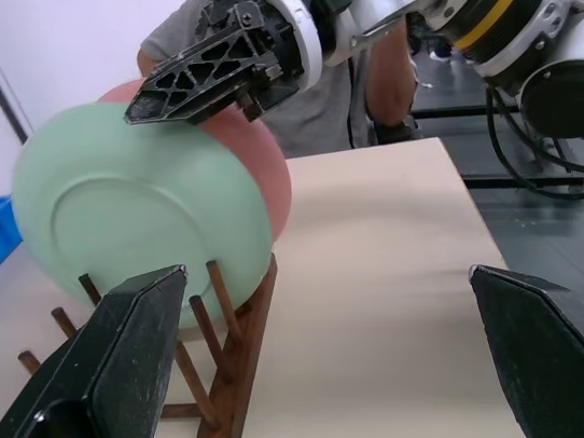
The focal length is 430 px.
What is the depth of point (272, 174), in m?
0.338
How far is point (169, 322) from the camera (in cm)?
8.9
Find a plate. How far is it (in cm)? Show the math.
Location: (116, 200)
Opposite edges: (13, 177), (269, 248)
Apparent span = √((269 - 13)² + (248 - 177)²) = 266 px
Real span ≈ 17.6 cm
Depth = focal length · real span / apparent span = 430 · 17.6 / 266 = 28.5 cm
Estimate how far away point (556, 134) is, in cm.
28.8
